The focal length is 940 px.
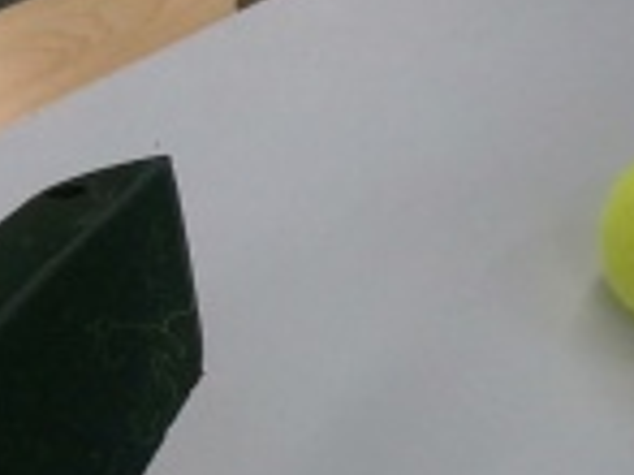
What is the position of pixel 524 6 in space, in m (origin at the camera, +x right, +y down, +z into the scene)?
(0.104, -0.117, 0.468)

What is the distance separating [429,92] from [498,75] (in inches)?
1.39

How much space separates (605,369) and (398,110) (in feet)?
0.510

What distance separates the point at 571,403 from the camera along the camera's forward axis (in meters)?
0.306

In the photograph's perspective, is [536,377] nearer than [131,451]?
No

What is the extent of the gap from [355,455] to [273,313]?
6.4 centimetres

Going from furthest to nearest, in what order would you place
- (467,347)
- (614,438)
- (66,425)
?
1. (467,347)
2. (614,438)
3. (66,425)

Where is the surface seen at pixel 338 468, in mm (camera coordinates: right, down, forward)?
(7, 72, 295)

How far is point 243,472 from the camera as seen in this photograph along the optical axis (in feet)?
0.972

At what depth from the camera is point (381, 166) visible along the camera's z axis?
39.0 centimetres

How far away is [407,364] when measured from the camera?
0.321 m

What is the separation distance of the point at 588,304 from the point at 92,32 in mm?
287

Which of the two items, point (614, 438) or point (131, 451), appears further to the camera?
point (614, 438)

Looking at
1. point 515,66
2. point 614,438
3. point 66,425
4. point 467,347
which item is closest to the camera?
point 66,425

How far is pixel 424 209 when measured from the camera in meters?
0.373

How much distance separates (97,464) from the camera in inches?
3.33

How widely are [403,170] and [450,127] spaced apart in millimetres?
36

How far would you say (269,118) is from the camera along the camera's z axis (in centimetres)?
41.1

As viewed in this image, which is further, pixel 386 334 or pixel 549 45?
pixel 549 45

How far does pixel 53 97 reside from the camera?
46.3cm

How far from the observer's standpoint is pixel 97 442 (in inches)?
3.33

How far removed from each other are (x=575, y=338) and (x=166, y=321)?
25.4 cm

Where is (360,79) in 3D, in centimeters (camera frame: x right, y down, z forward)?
(2.1, -7.0, 42.9)
